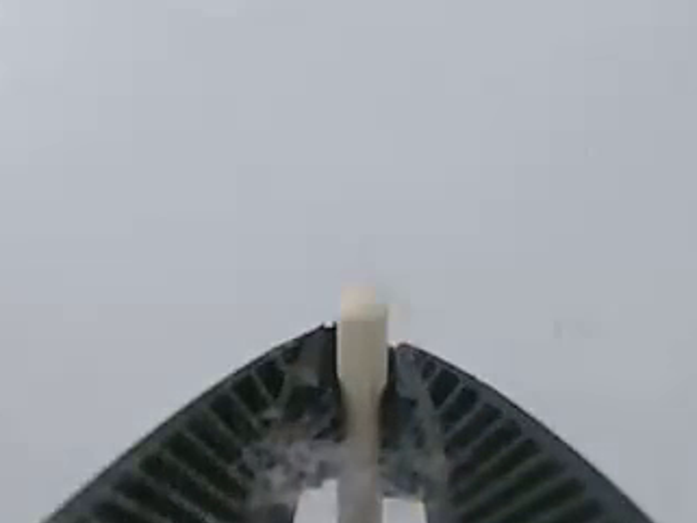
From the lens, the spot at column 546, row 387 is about 16.2 inches away.
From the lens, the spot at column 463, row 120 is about 16.5 inches away.
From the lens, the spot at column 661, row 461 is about 15.3 inches away.
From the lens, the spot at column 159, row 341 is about 20.2 inches away.
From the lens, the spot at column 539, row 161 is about 15.9 inches away.
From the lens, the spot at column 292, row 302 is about 18.6 inches away.
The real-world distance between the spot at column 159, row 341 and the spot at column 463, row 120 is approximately 7.9 inches.
